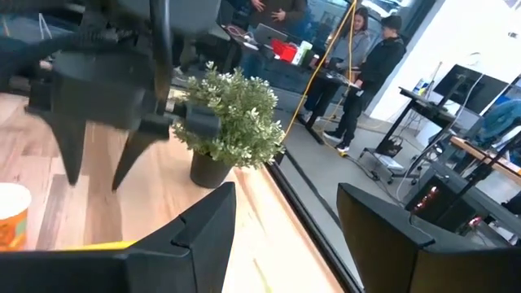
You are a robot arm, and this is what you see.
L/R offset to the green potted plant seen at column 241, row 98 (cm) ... left: 4.9
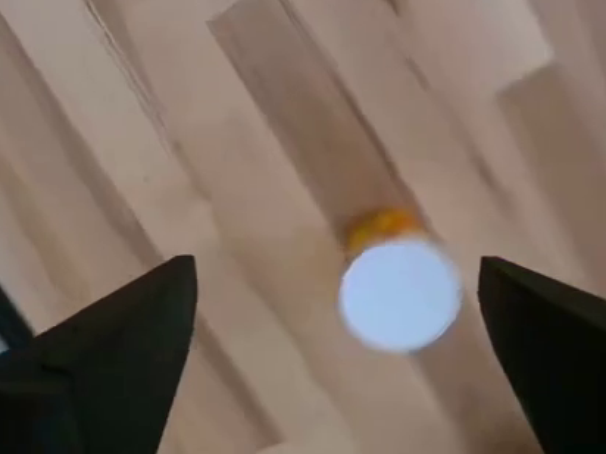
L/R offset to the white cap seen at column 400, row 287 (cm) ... right: 2.7
